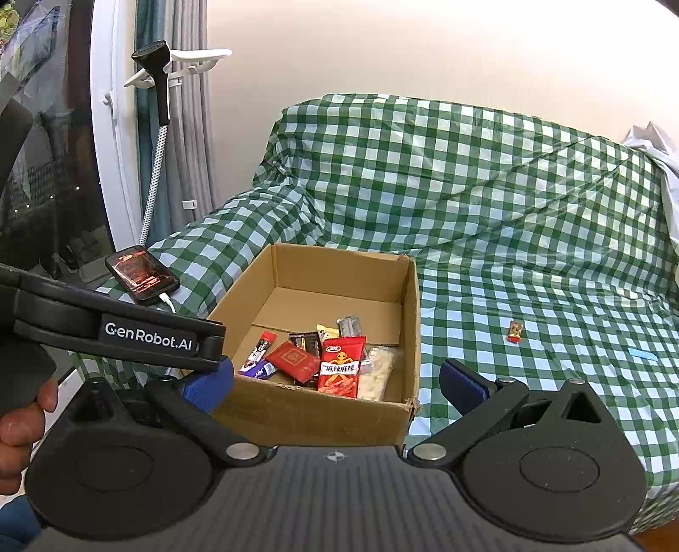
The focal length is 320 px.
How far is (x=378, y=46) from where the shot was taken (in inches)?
30.28

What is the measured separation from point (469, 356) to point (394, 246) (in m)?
0.378

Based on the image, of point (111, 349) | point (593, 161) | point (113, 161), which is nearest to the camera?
point (111, 349)

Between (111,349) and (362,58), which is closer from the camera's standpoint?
(111,349)

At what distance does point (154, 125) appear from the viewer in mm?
780

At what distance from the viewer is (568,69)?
24.15 inches

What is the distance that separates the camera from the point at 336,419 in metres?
0.317

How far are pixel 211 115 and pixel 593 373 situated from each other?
1.403 m

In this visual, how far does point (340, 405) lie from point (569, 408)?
0.846 ft

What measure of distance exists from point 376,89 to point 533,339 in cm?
82.0

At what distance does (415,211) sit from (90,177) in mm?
1161

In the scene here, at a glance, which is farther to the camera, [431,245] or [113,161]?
[113,161]

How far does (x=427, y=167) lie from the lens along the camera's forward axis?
765mm

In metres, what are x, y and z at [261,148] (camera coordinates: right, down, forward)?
(-0.274, -0.490, 1.051)

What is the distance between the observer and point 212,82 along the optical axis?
0.954 m

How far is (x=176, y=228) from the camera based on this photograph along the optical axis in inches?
37.81

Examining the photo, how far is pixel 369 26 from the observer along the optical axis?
0.738 metres

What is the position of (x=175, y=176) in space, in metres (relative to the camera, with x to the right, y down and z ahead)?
(-0.514, -0.346, 0.879)

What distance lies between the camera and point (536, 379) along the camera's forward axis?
1.515ft

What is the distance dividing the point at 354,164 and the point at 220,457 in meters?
0.837

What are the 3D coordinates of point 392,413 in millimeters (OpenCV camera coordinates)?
(55, 129, 296)

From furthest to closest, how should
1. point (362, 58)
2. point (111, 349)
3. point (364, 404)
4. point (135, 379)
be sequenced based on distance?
point (362, 58)
point (135, 379)
point (364, 404)
point (111, 349)

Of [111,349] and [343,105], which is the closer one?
[111,349]
